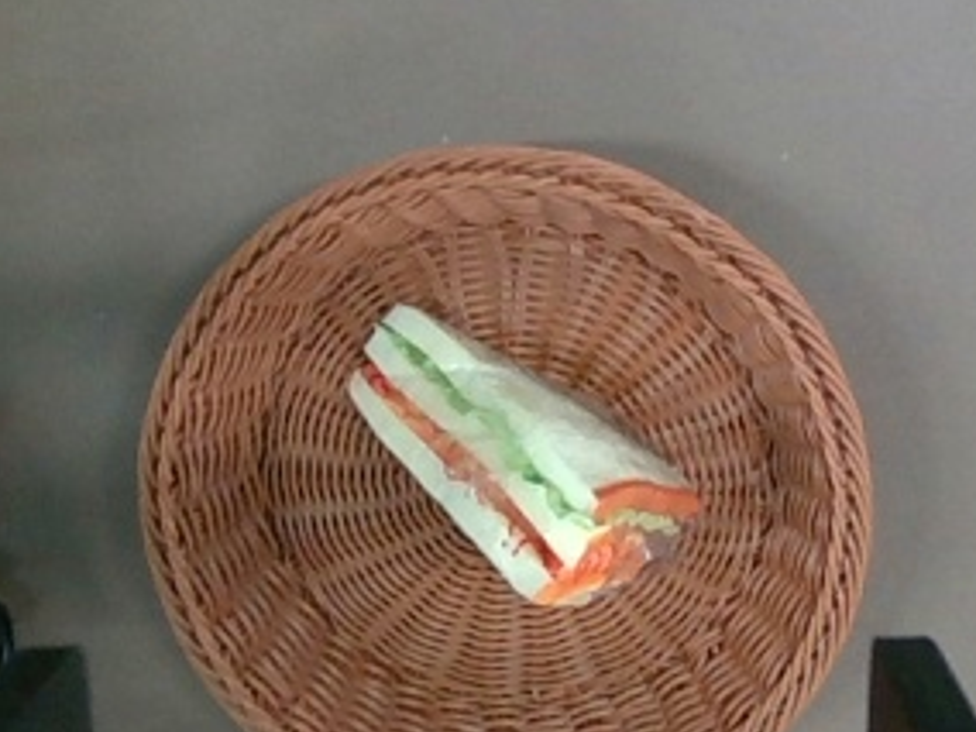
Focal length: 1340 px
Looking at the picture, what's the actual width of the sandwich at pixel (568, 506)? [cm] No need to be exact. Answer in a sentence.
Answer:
It measures about 7cm.
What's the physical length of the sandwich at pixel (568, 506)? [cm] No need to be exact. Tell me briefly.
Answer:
Best guess, 14cm.
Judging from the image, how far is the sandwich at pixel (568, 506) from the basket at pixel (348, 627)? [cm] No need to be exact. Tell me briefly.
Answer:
roughly 16cm
